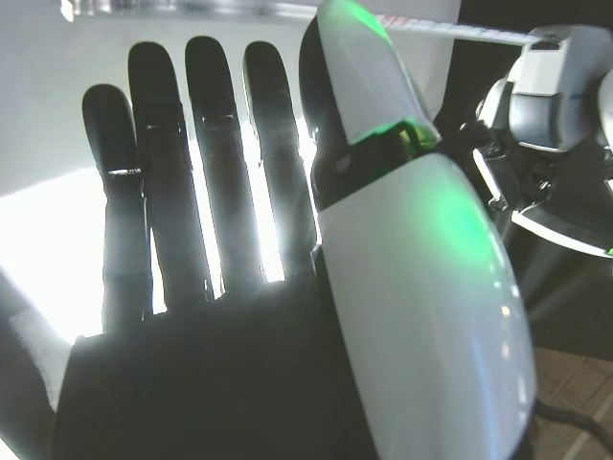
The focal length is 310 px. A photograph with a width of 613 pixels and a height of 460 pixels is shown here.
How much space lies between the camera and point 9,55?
0.666 feet

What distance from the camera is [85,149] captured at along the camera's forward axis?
0.883 feet
